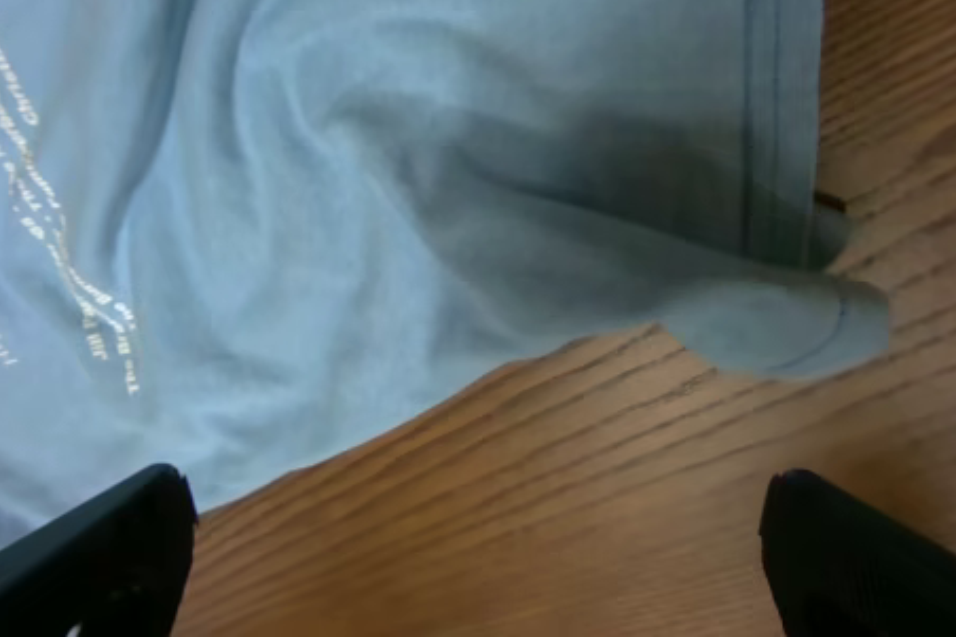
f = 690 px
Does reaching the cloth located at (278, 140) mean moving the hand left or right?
left
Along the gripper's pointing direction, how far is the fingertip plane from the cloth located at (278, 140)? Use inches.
4.6
